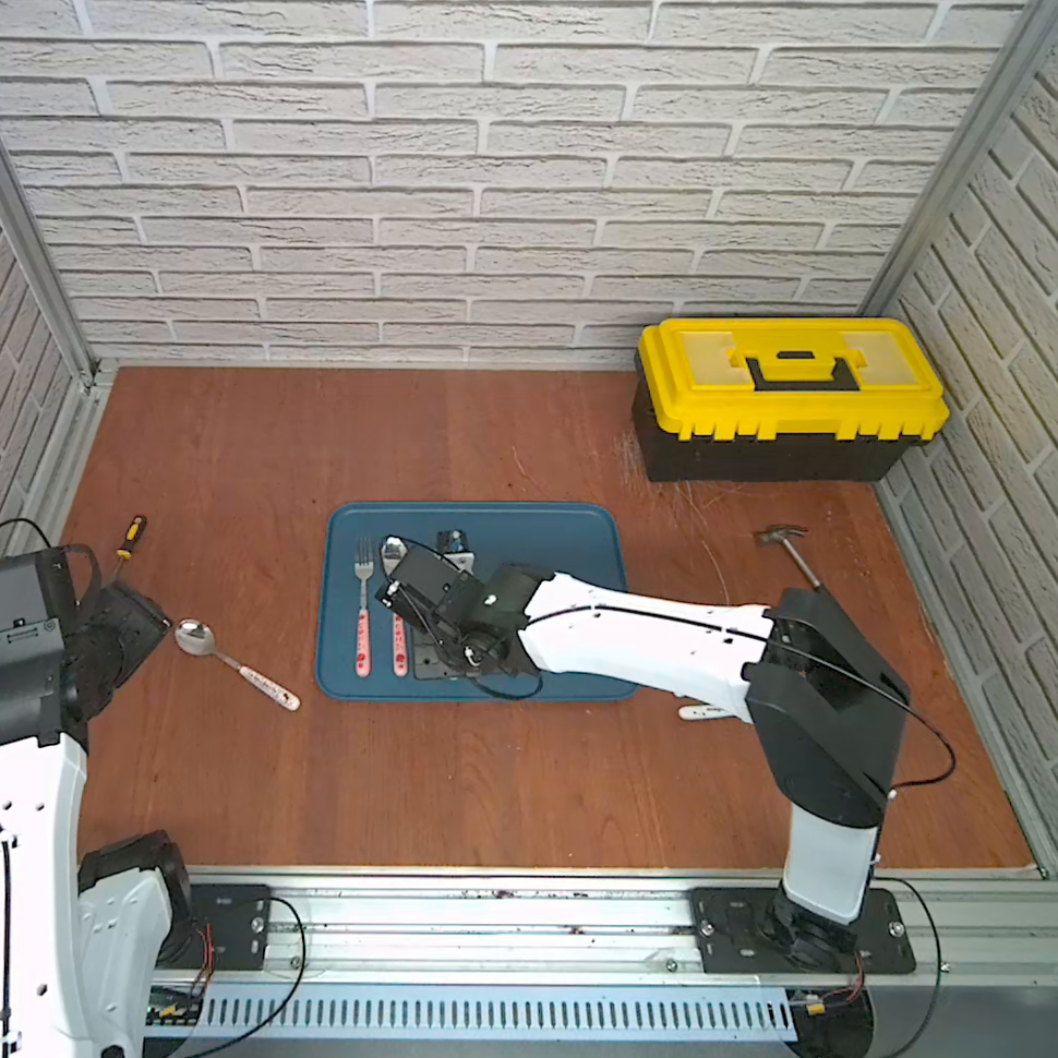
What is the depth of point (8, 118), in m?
0.957
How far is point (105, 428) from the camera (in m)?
1.161
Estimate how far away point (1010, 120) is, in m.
0.913
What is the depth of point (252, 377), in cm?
122.7
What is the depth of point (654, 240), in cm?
109.5
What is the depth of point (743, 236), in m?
1.087
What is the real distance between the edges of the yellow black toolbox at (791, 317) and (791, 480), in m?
0.220
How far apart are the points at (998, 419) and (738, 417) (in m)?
0.288
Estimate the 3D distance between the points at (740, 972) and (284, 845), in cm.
44.9
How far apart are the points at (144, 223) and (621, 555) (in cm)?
77.4
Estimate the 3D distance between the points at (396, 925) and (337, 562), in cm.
40.5
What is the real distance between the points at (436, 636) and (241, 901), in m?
0.349
